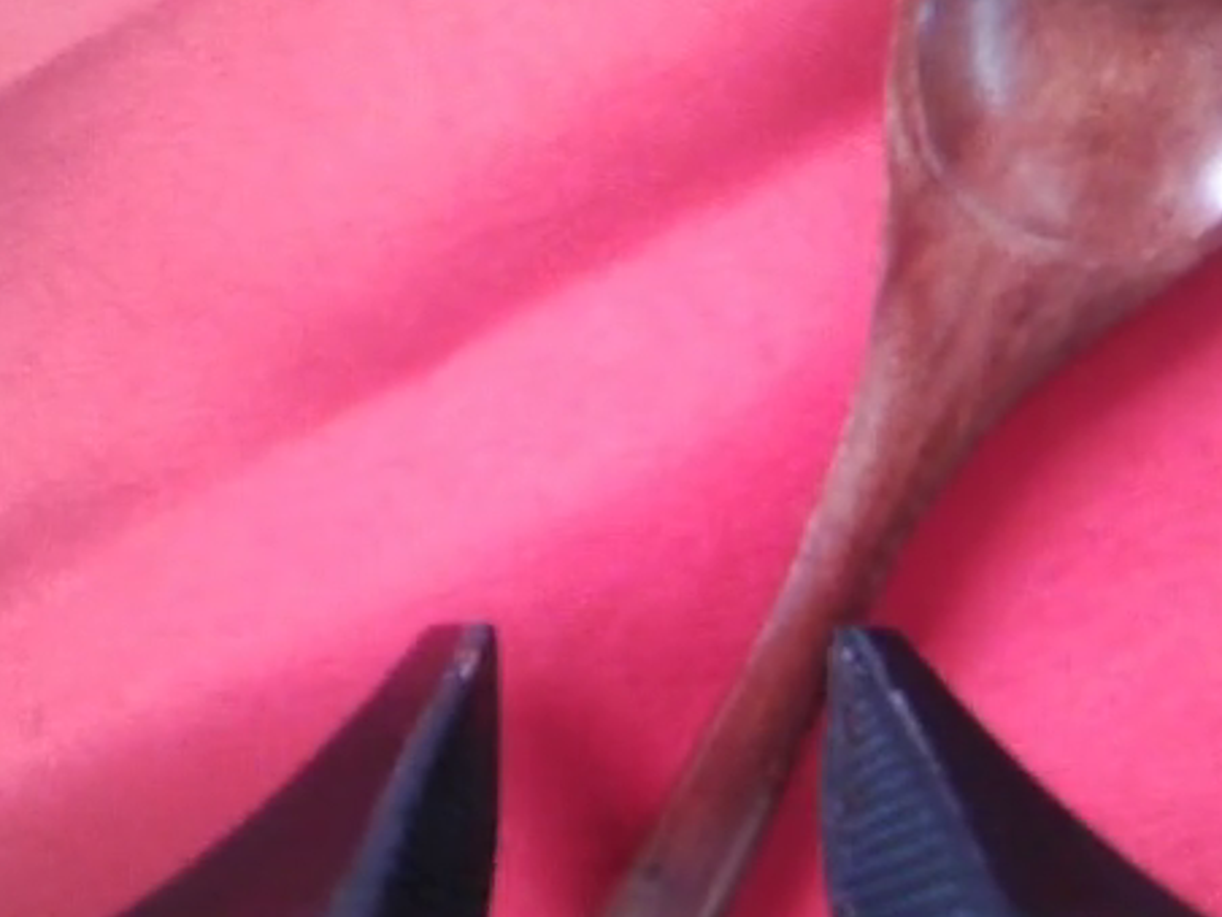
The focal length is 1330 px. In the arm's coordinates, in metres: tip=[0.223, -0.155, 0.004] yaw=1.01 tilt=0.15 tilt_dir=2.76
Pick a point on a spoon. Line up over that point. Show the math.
Spoon: pixel (1150, 1)
Going straight down, the gripper lands at: (680, 649)
Offset right in the picture ≈ 0.040 m
Offset up in the picture ≈ 0.063 m
Picture right, in the arm's axes = (cos(yaw), sin(yaw)) = (cos(1.01), sin(1.01)) = (0.532, 0.847)
Picture up, in the arm's axes = (-sin(yaw), cos(yaw)) = (-0.847, 0.532)
Move = offset right × picture right + offset up × picture up = 0.040 × (0.532, 0.847) + 0.063 × (-0.847, 0.532) = (-0.032, 0.067) m
New position = tip + move = (0.223, -0.155) + (-0.032, 0.067) = (0.191, -0.088) m
Distance to move = √((-0.032)² + 0.067²) = 0.074 m
Lined up before the move (within 0.02 m)? 0.074 ≥ 0.02, so no
